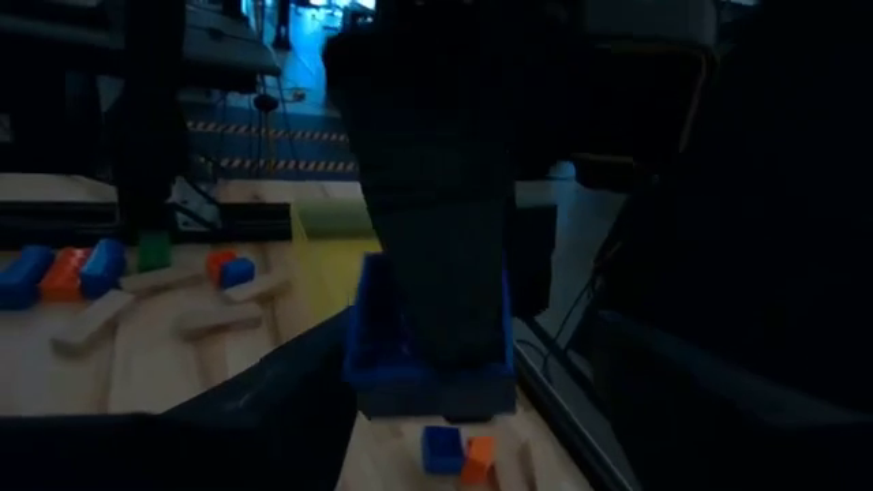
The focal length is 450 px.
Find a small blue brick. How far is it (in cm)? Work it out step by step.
Pixel: (441, 437)
Edge pixels: (422, 450), (463, 450)
Size in the image = 463 - 422 = 41 px
True size ≈ 3.5 cm
Distance from the camera = focal length × true size / size in the image = 450 × 3.5 / 41 = 38.4 cm
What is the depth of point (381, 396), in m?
0.090
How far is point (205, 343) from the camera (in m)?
0.448
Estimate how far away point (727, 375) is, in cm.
7.0
